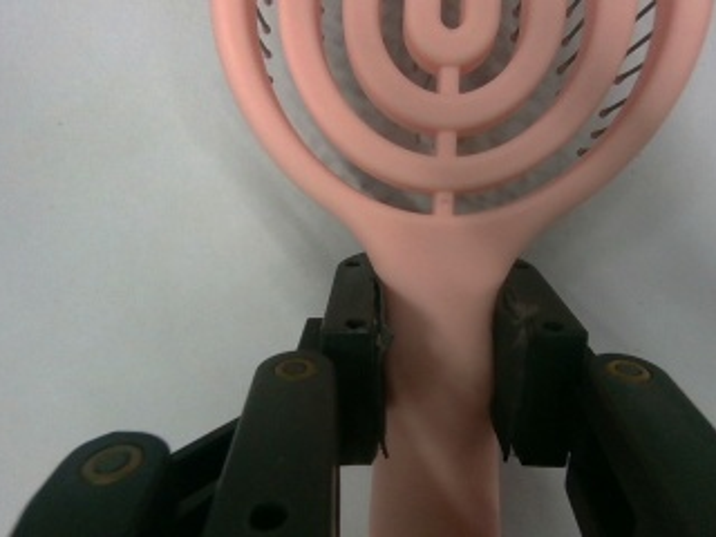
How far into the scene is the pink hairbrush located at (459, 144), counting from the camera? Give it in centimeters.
7.2 centimeters
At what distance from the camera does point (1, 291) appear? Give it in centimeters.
11.2 centimeters
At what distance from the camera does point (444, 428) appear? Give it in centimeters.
7.7 centimeters
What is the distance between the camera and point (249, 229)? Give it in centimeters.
10.8 centimeters
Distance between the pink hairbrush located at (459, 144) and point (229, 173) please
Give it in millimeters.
55 millimeters
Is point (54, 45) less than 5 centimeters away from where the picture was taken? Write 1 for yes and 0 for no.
0
